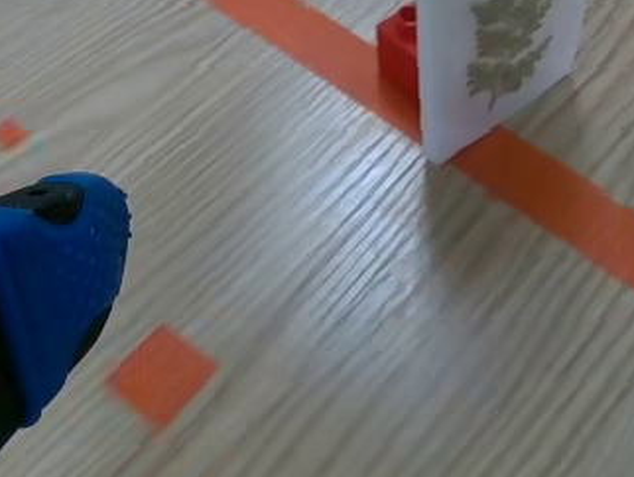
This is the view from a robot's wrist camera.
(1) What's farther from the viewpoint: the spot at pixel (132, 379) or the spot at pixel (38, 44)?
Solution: The spot at pixel (38, 44).
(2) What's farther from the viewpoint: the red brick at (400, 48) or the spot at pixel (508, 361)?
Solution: The red brick at (400, 48).
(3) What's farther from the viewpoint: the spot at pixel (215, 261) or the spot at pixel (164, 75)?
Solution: The spot at pixel (164, 75).
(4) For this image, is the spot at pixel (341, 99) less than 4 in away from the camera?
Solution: No.
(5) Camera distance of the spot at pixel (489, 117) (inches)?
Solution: Approx. 8.0 in.
